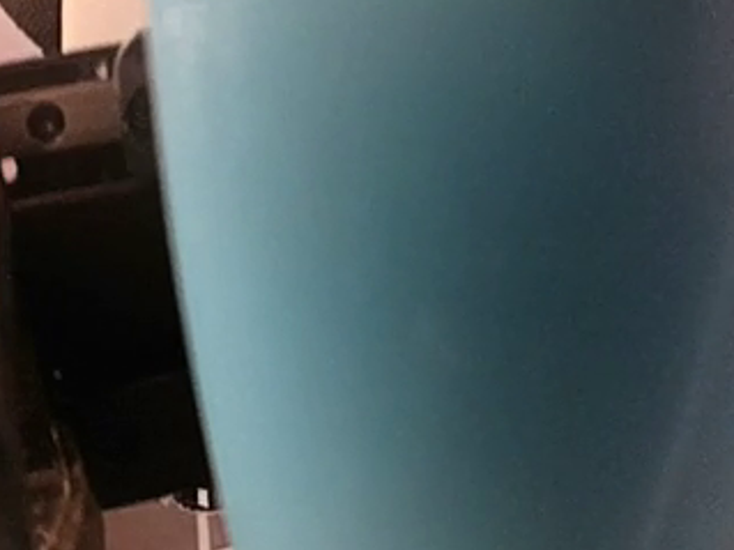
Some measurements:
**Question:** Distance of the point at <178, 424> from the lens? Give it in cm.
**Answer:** 11.1 cm

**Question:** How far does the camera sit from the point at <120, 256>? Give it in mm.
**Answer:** 111 mm

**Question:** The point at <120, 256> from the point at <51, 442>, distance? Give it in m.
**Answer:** 0.030 m

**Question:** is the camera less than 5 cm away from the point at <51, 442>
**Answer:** No

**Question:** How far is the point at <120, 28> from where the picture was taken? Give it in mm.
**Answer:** 162 mm

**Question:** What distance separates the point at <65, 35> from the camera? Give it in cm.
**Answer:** 16.1 cm

